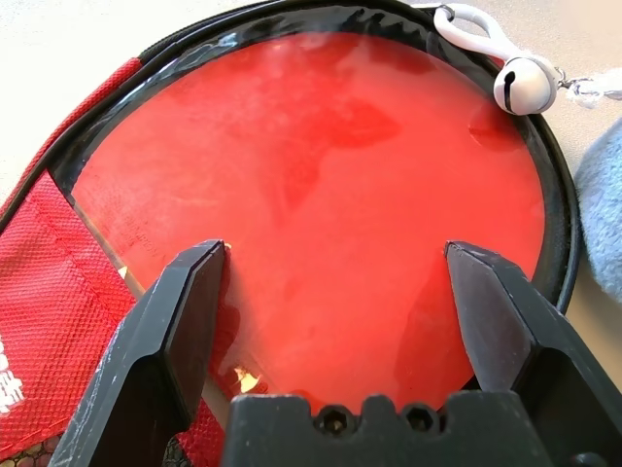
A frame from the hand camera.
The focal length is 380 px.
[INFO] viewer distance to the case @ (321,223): 12.6 centimeters.
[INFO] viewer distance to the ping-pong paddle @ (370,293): 12.0 centimeters.
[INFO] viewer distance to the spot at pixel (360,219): 12.7 centimeters.
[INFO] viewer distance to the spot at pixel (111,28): 16.9 centimeters.
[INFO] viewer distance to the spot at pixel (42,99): 15.3 centimeters.
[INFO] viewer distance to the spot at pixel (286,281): 12.0 centimeters.
